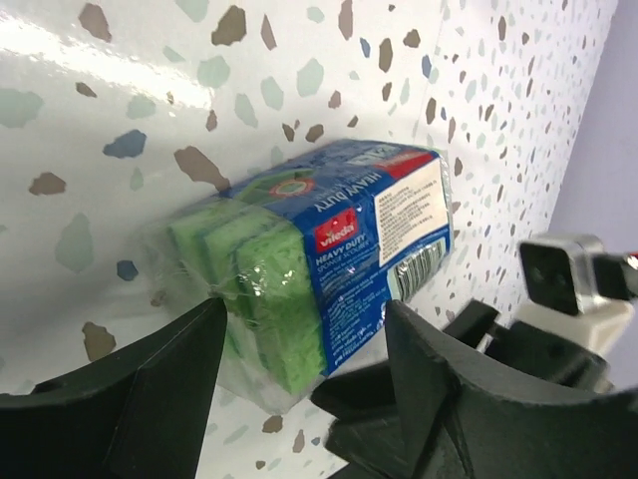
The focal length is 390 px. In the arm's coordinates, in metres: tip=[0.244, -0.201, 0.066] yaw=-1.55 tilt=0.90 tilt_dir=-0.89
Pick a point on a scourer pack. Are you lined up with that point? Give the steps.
Scourer pack: pixel (340, 232)
Spot straight below the gripper: (303, 306)
Offset right in the image ~ 0.015 m
Offset up in the image ~ 0.028 m
Image right, in the arm's axes = (cos(yaw), sin(yaw)) = (cos(-1.55), sin(-1.55)) = (0.021, -1.000)
Image up, in the arm's axes = (-sin(yaw), cos(yaw)) = (1.000, 0.021)
Move = offset right * image right + offset up * image up = 0.015 * (0.021, -1.000) + 0.028 * (1.000, 0.021) = (0.028, -0.014) m
New position = tip + move = (0.244, -0.201) + (0.028, -0.014) = (0.272, -0.215) m
Distance to move = sqrt(0.028**2 + (-0.014)**2) = 0.031 m
Lined up (within 0.02 m)? 0.031 >= 0.02, so no
